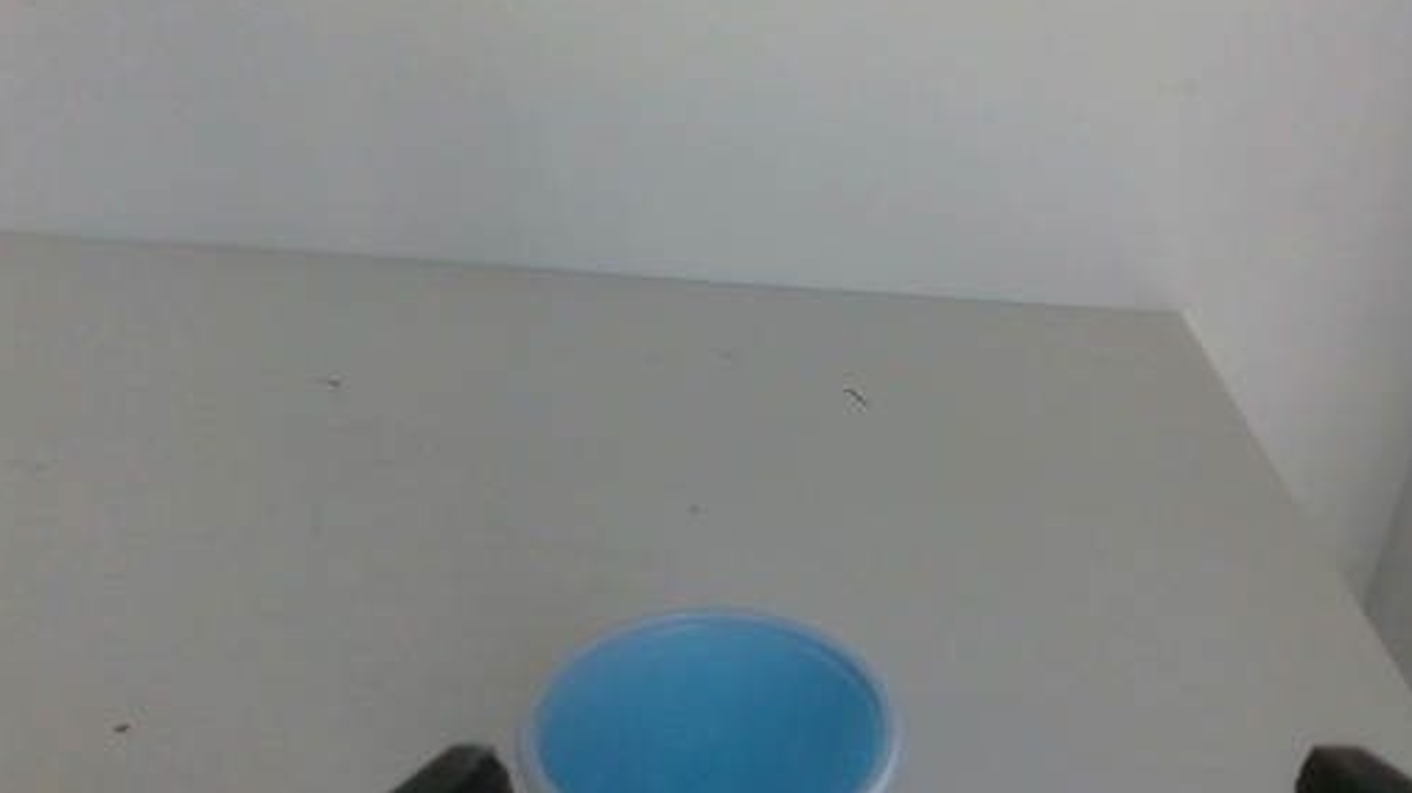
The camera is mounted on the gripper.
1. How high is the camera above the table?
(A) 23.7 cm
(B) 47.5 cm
A
